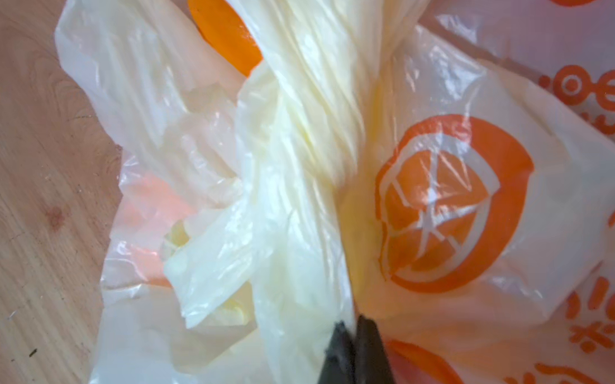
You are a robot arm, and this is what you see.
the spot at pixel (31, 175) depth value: 0.290 meters
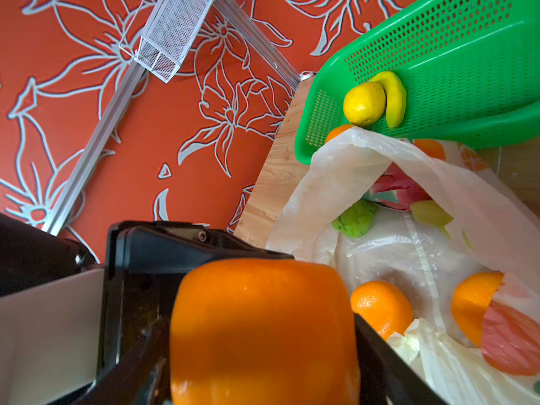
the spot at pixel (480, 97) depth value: 0.345 meters
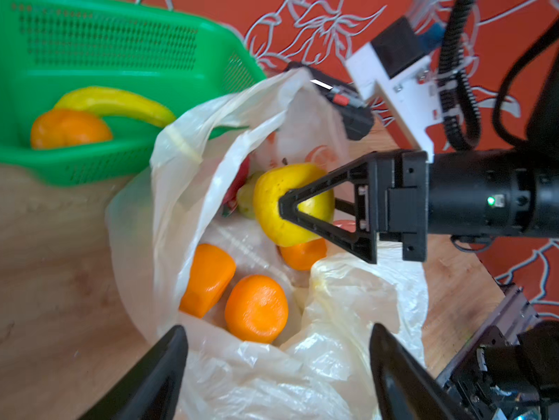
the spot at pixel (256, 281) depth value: 0.284 meters
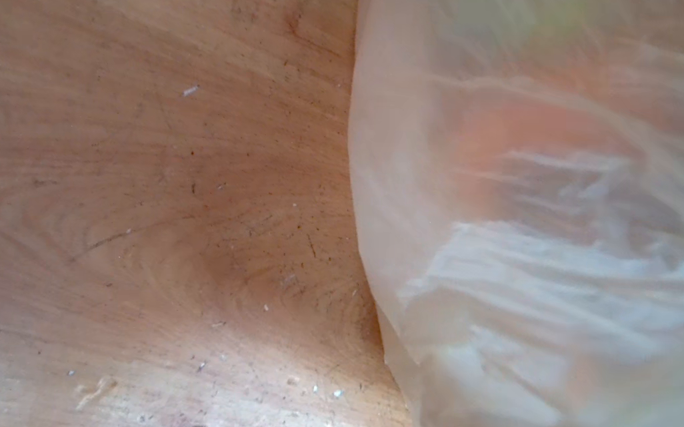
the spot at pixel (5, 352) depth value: 0.137 meters
